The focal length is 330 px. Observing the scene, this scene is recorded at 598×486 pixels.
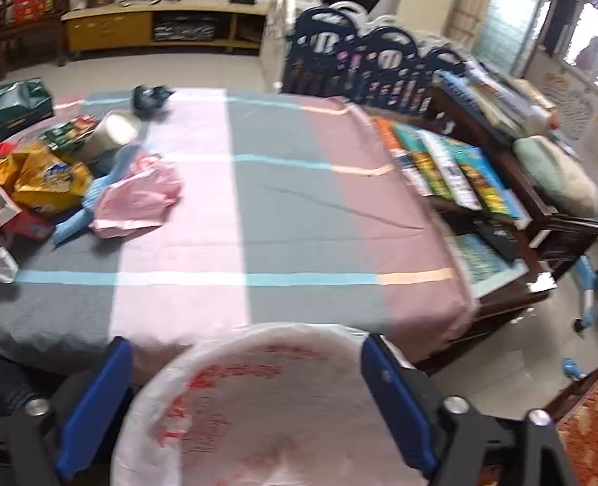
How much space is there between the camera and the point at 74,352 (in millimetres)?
235

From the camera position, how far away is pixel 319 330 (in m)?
0.29

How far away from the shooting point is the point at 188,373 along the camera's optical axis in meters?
0.24

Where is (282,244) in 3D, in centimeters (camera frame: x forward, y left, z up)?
(37.1, 1.8, -0.2)

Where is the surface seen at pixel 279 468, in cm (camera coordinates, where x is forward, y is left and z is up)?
(39.6, 1.6, -32.6)

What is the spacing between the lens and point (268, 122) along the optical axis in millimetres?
553

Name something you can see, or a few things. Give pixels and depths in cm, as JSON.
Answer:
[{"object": "pink plastic bag", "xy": [141, 194], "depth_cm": 31.4}, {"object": "paper cup", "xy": [109, 132], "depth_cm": 33.4}, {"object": "blue wrapper", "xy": [88, 209], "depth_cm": 30.1}, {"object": "white bag", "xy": [279, 465], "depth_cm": 39.9}, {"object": "counter", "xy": [279, 225], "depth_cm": 39.0}, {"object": "yellow snack bag", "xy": [45, 178], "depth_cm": 28.1}]

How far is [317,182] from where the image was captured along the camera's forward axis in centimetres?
46.4

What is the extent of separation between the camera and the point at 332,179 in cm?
47.8

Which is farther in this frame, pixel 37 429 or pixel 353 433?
pixel 353 433

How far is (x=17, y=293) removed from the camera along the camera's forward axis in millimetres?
238

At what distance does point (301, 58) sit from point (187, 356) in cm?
159.2

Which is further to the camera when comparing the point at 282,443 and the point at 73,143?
the point at 282,443

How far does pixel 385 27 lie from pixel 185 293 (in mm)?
1681

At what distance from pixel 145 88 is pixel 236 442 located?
0.57 metres

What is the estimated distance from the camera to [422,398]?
3.26 inches

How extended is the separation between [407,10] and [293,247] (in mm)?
2693

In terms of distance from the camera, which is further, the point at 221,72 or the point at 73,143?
the point at 221,72
